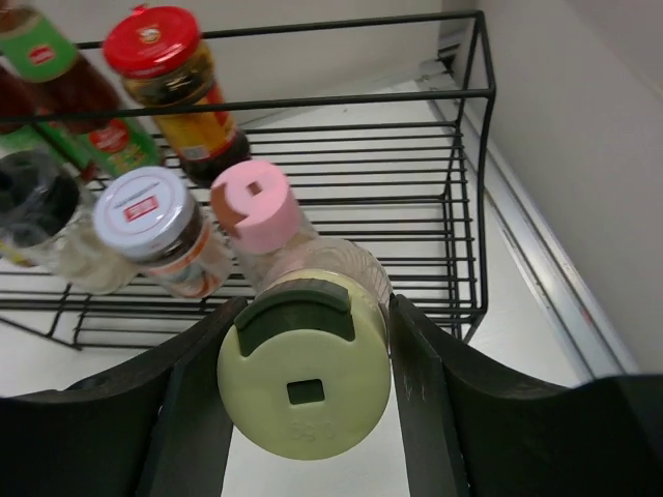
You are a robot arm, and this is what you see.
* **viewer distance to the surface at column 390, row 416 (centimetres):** 39.8
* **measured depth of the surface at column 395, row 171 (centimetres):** 53.2
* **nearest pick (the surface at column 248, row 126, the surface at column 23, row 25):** surface at column 23, row 25
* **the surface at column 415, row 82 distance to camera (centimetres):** 61.8
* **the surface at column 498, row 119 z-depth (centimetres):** 57.5
